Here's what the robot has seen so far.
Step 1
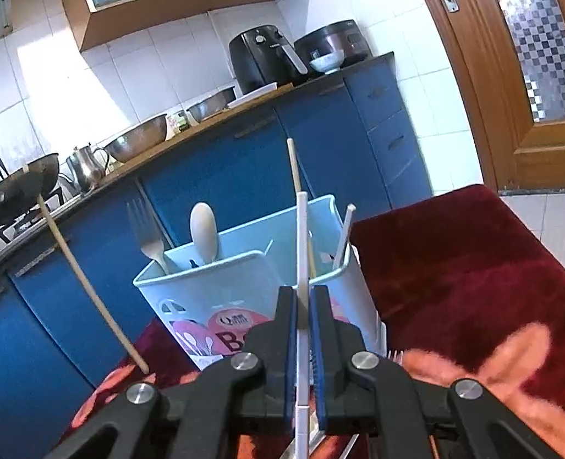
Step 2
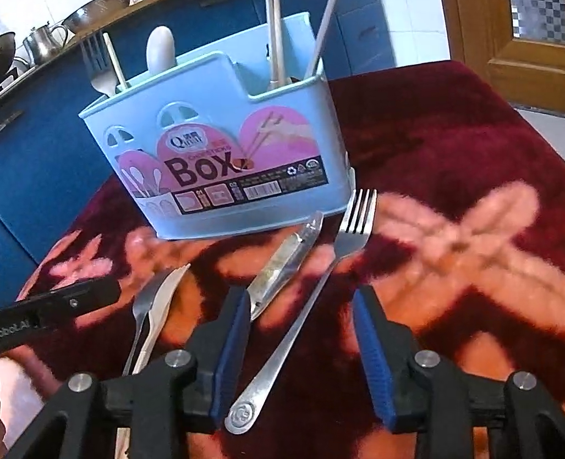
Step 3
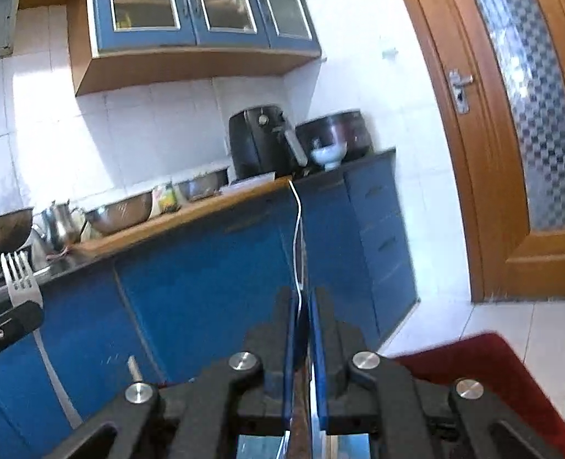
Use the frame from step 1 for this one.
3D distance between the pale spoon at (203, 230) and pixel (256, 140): 69.2 centimeters.
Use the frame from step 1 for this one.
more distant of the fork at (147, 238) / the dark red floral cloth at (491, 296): The fork.
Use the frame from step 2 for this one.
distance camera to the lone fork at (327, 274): 20.8 centimeters.
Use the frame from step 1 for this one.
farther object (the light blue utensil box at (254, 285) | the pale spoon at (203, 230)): The pale spoon.
